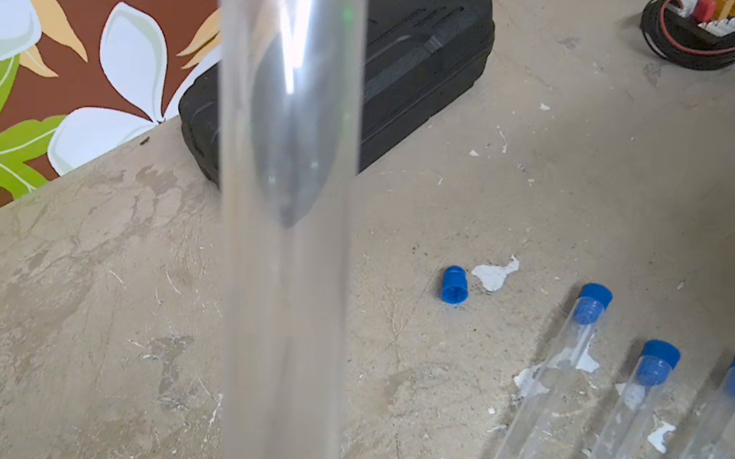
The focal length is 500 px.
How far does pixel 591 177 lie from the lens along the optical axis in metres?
0.399

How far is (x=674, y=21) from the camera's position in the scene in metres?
0.471

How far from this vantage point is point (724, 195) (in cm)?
37.9

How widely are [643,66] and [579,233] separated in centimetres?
17.8

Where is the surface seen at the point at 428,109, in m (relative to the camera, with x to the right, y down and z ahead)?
(0.044, -0.088, 0.439)

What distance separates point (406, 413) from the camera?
29.0cm

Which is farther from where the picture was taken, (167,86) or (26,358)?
(167,86)

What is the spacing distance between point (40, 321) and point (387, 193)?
0.288 m

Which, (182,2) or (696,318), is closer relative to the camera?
(696,318)

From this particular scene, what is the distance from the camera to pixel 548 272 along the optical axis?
1.143 ft

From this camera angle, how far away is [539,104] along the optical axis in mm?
455

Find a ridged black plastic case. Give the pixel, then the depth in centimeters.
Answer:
(407, 68), 39.6 centimeters

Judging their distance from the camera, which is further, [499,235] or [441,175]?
[441,175]

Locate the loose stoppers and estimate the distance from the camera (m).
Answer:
(452, 286), 0.330 m

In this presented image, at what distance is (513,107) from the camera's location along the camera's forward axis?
455 millimetres

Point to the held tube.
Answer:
[289,248]

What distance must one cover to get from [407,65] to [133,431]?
30.8cm

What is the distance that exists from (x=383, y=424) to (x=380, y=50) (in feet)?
0.845

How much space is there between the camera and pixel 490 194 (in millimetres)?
395

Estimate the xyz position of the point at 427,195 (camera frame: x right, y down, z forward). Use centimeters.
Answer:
(4.1, -2.2, 40.1)
